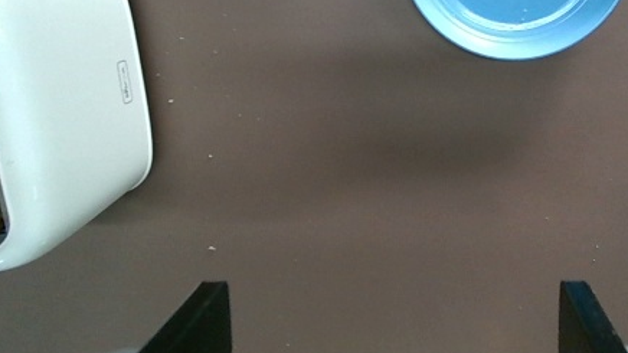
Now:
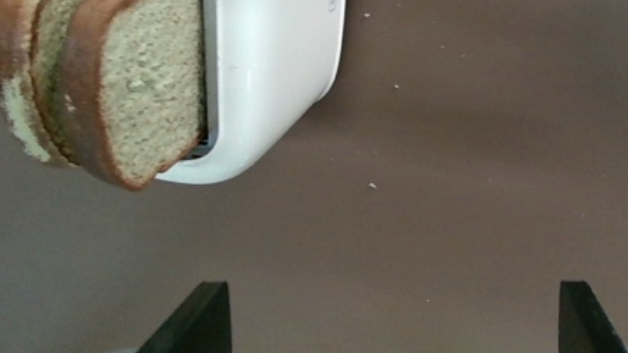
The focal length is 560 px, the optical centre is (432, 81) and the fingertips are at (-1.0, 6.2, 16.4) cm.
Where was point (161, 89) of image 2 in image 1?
out of view
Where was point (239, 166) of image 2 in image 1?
[39, 248]
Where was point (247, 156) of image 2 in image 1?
[45, 238]
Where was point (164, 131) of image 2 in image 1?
out of view
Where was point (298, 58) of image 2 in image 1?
[90, 146]
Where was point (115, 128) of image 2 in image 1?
out of view
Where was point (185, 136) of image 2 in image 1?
out of view
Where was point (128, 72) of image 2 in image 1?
out of view
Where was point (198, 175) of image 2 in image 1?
out of view
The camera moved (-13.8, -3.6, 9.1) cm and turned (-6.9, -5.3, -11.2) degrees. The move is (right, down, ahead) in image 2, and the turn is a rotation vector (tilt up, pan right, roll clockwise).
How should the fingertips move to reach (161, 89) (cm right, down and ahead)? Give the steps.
Match in image 1: out of view, so can't triangulate
Estimated depth: about 28.0 cm
Right of the camera = (x - centre x) * depth / focal length = (161 - 432) * 28.0 / 560 = -13.6 cm
Down from the camera = (y - centre y) * depth / focal length = (89 - 81) * 28.0 / 560 = 0.4 cm
Offset = (right, down, depth) - fingertips = (-13.6, 0.4, 28.0) - (-1.0, 6.2, 16.4) = (-12.6, -5.8, 11.6) cm
Is that point where the fingertips would close? no
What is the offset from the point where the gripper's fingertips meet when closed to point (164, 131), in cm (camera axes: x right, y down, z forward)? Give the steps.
Match in image 1: out of view, so can't triangulate
Estimated depth: about 29.1 cm
Right of the camera = (x - centre x) * depth / focal length = (164 - 432) * 29.1 / 560 = -13.9 cm
Down from the camera = (y - centre y) * depth / focal length = (131 - 81) * 29.1 / 560 = 2.6 cm
Offset = (right, down, depth) - fingertips = (-13.9, 2.6, 29.1) - (-1.0, 6.2, 16.4) = (-12.9, -3.6, 12.7) cm
Is that point where the fingertips would close? no
